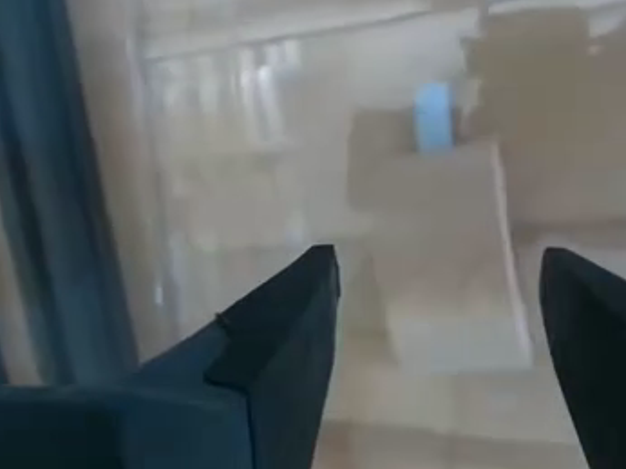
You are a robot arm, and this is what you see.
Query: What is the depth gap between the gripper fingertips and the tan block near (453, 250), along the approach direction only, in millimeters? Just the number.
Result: 47
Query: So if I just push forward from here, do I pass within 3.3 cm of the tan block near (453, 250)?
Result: Yes.
